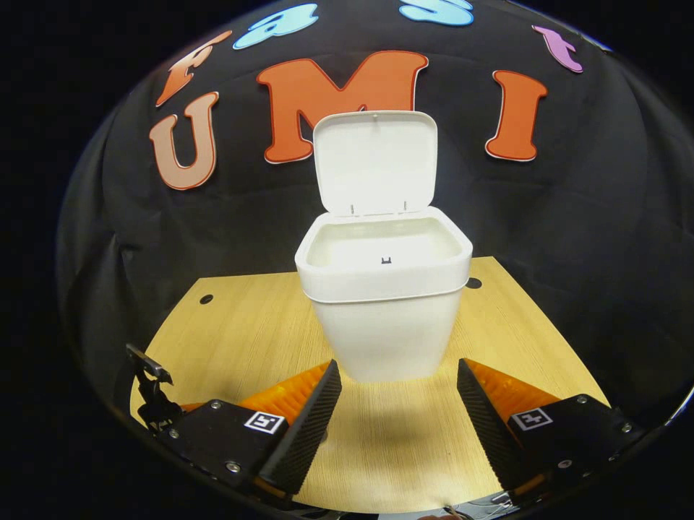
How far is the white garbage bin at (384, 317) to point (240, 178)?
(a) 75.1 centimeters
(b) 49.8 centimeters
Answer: (b)
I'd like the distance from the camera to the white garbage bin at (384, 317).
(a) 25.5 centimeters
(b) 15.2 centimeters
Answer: (a)
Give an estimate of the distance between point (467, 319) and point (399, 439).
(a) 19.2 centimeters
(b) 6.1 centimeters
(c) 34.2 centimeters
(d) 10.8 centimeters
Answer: (c)
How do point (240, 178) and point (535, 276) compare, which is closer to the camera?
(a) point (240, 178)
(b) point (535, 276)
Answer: (a)
